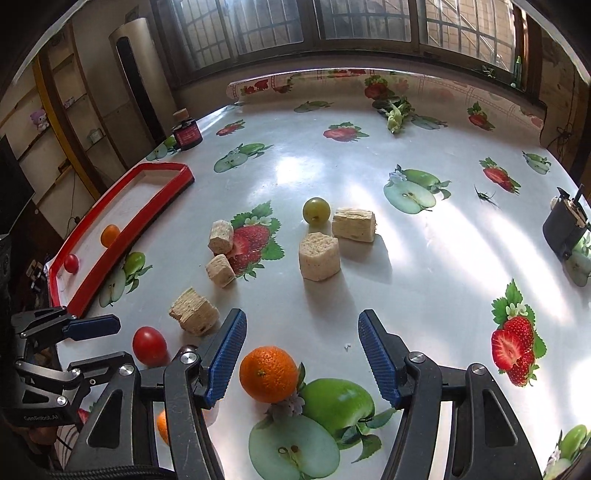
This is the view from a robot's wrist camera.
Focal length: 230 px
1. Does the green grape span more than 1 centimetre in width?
yes
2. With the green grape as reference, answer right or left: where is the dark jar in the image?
left
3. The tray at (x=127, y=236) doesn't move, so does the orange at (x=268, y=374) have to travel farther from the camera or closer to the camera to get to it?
farther
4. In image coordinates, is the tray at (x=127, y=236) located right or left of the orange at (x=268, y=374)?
left
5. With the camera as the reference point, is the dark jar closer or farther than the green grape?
farther
